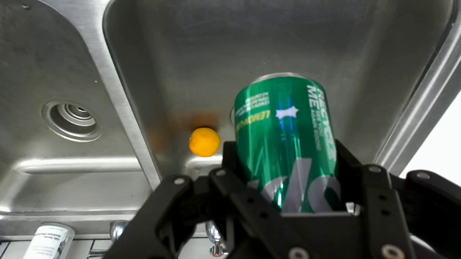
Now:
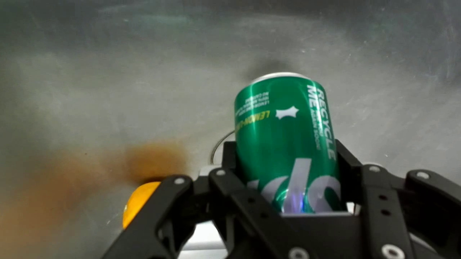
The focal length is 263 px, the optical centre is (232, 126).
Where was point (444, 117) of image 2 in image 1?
[337, 90]
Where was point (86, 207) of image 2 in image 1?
[172, 138]
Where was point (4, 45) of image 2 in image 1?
[158, 66]
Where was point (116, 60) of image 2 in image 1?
[192, 69]
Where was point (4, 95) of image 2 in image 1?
[157, 83]
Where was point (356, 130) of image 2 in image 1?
hidden
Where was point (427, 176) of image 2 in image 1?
on the gripper
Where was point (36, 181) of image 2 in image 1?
[161, 117]
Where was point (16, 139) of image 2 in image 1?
[158, 99]
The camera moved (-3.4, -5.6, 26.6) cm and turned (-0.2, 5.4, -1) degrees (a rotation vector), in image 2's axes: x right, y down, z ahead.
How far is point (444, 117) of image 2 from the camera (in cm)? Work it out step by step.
In image 1: (337, 90)
Lens distortion: small
Corrected for the turn = (337, 90) rotated by (0.2, -5.4, 1) degrees = (310, 92)
Shift in x = 310 - 444 = -134 px
Pixels from centre = 310 - 232 = 78 px
Depth = (focal length · move right - pixels from centre · move ahead) / shift = (263 · (-3.4) - 78 · 26.6) / (-134) = (-894.2 - 2074.8) / (-134) = -2969 / (-134) = 22.2 cm
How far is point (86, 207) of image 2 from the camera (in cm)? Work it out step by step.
In image 1: (172, 138)
Lens distortion: small
Corrected for the turn = (172, 138) rotated by (0.2, -5.4, 1) degrees = (145, 136)
Shift in y = 136 - 207 = -71 px
Pixels from centre = 136 - 126 = 10 px
Depth = (focal length · move down - pixels from centre · move ahead) / shift = (263 · (-5.6) - 10 · 26.6) / (-71) = (-1472.8 - 266) / (-71) = -1738.8 / (-71) = 24.5 cm
